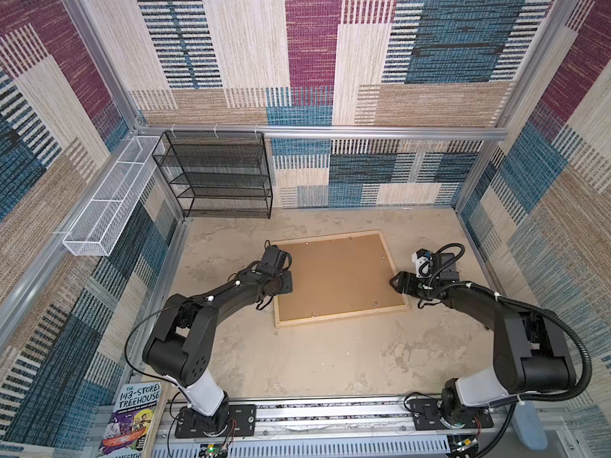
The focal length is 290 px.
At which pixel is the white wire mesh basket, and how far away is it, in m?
(131, 172), 0.873 m
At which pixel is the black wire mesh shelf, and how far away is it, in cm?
(210, 174), 112.4 cm
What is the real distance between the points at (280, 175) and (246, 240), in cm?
29.1
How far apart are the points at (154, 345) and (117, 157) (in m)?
0.624
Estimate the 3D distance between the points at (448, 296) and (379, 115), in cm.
61.6
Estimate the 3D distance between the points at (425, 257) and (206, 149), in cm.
82.8
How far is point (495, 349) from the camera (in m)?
0.500
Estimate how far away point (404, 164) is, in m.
1.126
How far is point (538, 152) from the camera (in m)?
0.833
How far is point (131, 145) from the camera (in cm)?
90.6
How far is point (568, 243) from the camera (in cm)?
74.4
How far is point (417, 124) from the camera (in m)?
0.992
